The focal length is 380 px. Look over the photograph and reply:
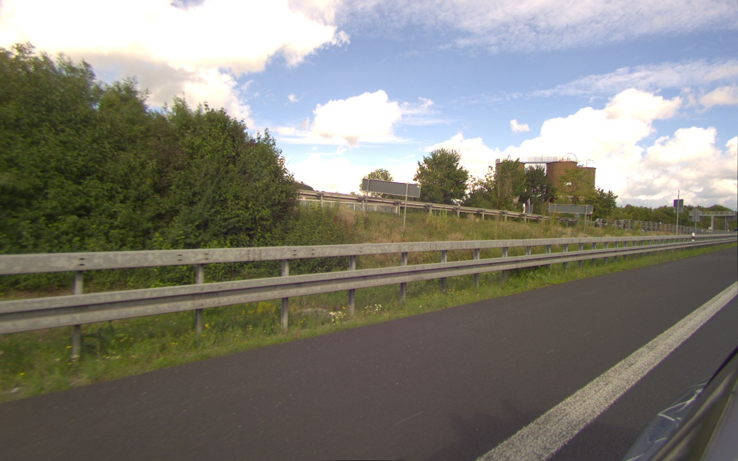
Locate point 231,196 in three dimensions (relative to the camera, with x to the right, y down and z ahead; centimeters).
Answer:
(-307, -65, 882)

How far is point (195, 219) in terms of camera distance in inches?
325

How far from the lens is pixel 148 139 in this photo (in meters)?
8.42

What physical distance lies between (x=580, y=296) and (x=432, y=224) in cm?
838

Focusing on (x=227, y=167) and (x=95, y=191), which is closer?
(x=95, y=191)

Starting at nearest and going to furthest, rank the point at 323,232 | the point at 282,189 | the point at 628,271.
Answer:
the point at 282,189 → the point at 323,232 → the point at 628,271

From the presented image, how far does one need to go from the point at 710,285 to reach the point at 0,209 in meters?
15.6

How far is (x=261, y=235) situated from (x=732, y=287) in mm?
11943

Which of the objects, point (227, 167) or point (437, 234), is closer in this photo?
point (227, 167)

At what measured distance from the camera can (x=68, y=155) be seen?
22.6 ft

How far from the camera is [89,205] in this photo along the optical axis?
711cm

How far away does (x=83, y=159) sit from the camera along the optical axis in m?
7.05

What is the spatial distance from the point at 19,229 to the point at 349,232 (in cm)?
781

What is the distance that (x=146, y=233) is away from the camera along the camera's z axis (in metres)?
7.95

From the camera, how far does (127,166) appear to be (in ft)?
24.2

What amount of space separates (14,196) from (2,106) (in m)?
1.53

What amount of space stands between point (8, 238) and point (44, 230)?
1.61 feet

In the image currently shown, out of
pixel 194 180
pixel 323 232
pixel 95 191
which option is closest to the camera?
pixel 95 191

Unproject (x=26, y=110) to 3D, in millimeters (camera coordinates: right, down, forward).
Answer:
(-6119, -2020, 6913)

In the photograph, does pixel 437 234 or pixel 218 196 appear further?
pixel 437 234

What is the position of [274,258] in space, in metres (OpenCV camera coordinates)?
(-1.34, 0.46, 5.70)

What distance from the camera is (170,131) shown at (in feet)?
29.9

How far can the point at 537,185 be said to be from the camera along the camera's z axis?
5340 centimetres
